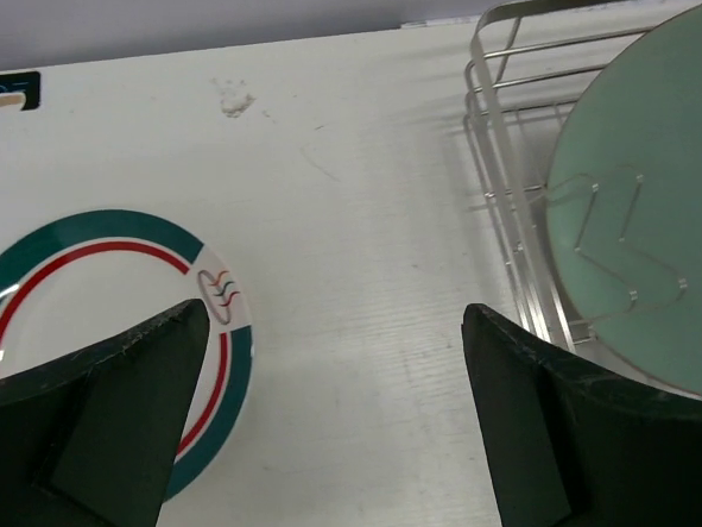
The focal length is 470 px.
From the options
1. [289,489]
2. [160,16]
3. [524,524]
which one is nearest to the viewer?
[524,524]

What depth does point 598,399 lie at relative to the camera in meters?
0.07

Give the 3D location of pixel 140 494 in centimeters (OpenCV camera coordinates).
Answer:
(-4.8, 5.2, 10.5)

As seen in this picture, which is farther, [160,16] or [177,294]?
[160,16]

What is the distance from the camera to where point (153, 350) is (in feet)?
0.36

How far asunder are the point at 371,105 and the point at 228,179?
4.92 inches

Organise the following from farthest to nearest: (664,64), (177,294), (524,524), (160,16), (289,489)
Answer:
(160,16)
(177,294)
(289,489)
(664,64)
(524,524)

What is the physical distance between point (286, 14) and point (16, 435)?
37.5cm

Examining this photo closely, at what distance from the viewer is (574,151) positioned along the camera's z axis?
29.1cm

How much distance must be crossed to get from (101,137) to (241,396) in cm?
22.6

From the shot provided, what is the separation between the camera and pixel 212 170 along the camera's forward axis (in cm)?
35.0

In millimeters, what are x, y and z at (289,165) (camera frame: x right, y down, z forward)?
(-47, -74, 352)

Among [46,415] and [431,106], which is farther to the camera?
[431,106]

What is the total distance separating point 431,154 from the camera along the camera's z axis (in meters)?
0.36

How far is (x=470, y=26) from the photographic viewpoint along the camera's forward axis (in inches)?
15.14

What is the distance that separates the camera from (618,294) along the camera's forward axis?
274 millimetres

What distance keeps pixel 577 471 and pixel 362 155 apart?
0.31 m

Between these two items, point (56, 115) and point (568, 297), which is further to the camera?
point (56, 115)

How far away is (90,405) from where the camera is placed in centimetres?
8.5

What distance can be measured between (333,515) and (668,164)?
0.28m

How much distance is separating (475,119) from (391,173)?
0.08 m

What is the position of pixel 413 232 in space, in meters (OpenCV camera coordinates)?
(0.046, -0.023, 0.342)

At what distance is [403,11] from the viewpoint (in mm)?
384
